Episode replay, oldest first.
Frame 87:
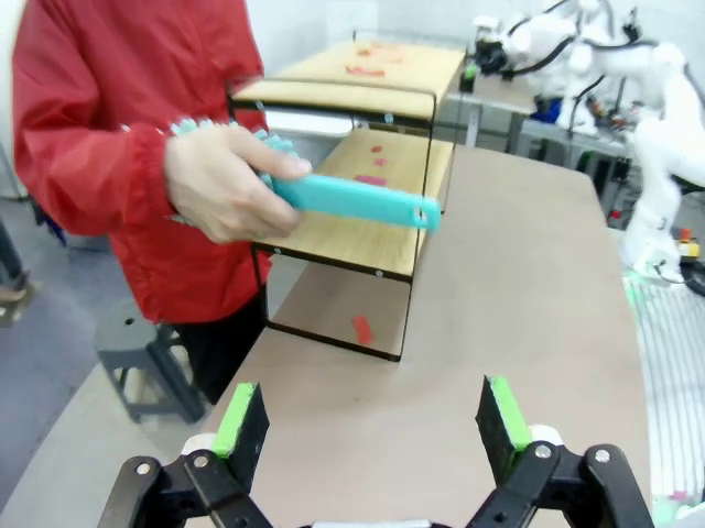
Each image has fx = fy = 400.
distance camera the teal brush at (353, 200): 314 millimetres
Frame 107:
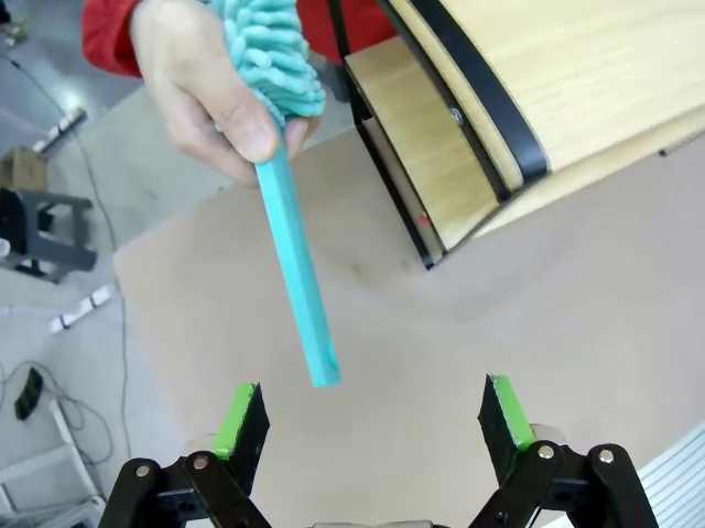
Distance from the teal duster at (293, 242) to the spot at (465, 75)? 113 millimetres
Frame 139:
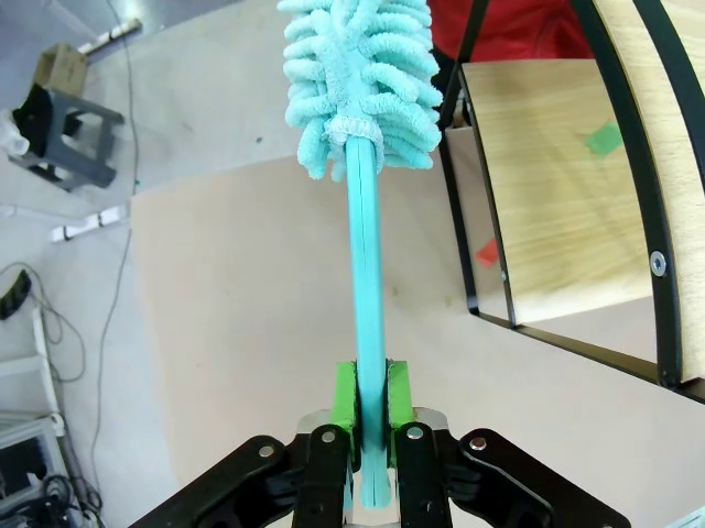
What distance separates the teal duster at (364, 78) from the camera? 132 millimetres
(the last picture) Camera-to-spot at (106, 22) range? 1500 millimetres
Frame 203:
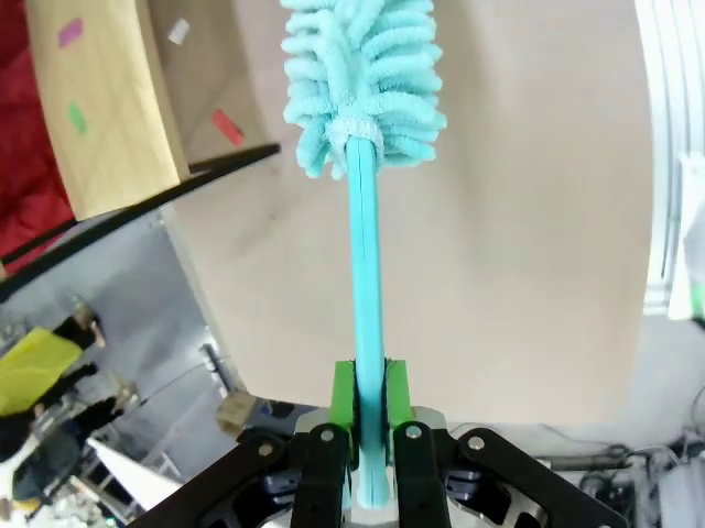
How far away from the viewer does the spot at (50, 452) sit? 2292 millimetres
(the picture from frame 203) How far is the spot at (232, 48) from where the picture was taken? 391 millimetres
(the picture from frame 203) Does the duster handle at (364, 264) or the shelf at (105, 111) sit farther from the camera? the shelf
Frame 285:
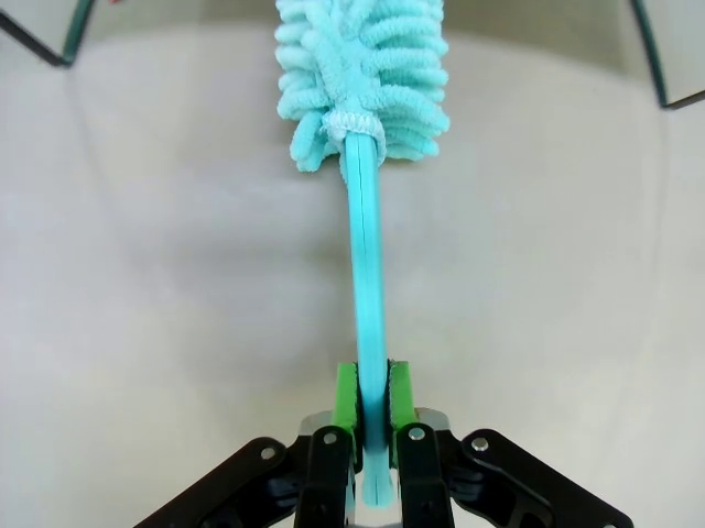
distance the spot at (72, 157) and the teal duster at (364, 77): 167 millimetres
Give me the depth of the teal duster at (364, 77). 128 millimetres
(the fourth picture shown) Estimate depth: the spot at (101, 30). 251 millimetres
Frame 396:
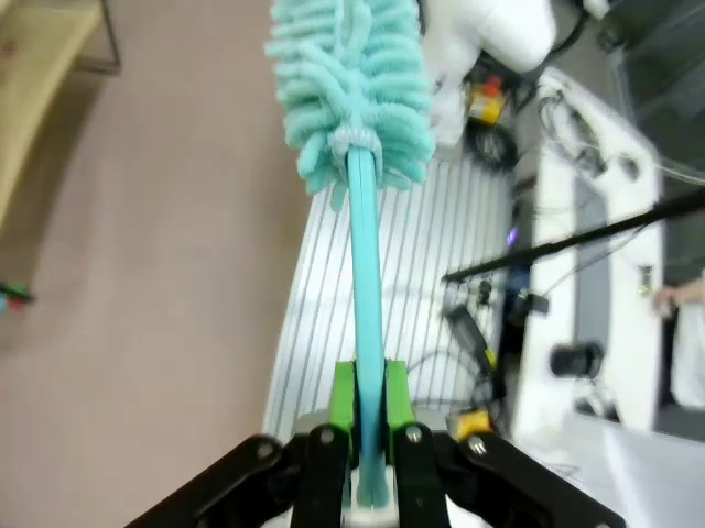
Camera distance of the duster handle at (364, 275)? 132 millimetres
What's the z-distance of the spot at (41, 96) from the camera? 354 millimetres
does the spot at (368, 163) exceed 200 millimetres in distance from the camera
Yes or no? no
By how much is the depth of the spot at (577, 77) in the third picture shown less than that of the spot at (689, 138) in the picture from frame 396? 1885 millimetres
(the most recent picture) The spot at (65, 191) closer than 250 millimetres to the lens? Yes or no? no
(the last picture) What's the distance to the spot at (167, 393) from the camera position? 513 millimetres
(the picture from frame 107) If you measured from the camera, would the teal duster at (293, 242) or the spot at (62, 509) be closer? the teal duster at (293, 242)
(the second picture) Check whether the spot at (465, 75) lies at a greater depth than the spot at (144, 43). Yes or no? no
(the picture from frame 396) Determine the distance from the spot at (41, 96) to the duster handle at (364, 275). 512 millimetres
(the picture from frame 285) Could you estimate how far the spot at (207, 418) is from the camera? 188 millimetres
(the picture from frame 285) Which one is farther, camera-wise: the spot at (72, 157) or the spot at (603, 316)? the spot at (603, 316)
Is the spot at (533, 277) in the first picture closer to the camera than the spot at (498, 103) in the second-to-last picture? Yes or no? no
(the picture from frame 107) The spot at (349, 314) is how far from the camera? 472 millimetres
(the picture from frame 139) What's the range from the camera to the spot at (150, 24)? 1497 millimetres
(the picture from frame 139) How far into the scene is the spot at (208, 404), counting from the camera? 442 millimetres
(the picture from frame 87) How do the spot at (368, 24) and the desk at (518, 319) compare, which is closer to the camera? the desk at (518, 319)
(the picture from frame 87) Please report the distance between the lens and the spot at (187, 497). 87 millimetres
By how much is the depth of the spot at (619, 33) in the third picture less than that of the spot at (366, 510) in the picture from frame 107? 365 millimetres
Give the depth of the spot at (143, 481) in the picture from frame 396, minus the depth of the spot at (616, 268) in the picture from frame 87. -230 millimetres
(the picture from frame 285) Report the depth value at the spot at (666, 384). 218 millimetres
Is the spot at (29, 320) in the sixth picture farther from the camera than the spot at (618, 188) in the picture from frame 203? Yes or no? yes
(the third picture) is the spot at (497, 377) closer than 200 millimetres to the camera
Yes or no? no
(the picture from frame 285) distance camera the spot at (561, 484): 78 millimetres
